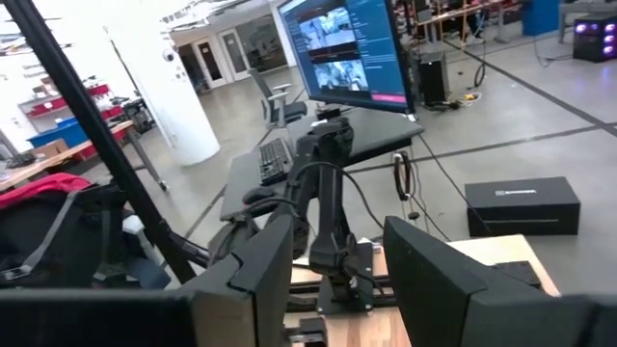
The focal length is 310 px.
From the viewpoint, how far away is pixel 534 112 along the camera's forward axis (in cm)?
305.5

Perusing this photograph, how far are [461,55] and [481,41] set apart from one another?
0.841m

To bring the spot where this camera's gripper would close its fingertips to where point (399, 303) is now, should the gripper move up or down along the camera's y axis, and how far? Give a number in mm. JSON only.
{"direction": "down", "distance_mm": 19}

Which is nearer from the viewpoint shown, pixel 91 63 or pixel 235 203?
pixel 235 203

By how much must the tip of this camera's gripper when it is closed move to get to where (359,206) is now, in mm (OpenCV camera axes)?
(391, 240, 2389)

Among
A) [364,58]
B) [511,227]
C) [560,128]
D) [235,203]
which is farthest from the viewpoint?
[560,128]

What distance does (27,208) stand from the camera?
4.757 ft

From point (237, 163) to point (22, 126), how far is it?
426.7 centimetres

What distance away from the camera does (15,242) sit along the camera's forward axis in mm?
1391

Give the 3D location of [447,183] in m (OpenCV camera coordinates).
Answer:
(1.098, 0.073, 2.458)

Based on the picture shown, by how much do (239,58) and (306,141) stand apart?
5486 millimetres

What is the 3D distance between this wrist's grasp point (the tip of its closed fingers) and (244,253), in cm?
4.4

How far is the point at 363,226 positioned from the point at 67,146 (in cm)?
285.6

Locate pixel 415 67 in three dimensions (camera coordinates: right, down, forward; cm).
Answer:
(134.8, -134.1, 391.3)

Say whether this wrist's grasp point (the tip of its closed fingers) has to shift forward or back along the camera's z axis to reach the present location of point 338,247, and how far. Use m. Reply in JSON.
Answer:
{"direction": "forward", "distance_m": 0.520}

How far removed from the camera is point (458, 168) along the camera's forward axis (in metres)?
2.602

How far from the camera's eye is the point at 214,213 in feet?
10.088

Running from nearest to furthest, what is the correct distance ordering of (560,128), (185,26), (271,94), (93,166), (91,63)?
1. (560,128)
2. (271,94)
3. (93,166)
4. (91,63)
5. (185,26)

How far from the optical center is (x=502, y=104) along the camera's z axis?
11.231 feet

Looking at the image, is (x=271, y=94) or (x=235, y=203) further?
(x=271, y=94)

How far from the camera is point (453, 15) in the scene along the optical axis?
5208 mm

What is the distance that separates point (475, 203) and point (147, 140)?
6056 millimetres

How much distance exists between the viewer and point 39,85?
418.2 centimetres

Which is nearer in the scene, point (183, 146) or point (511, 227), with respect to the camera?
point (511, 227)

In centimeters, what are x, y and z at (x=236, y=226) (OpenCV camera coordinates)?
(-10.6, 7.7, 45.6)

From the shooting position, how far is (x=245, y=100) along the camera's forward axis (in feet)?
19.573

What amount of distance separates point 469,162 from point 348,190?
1051mm
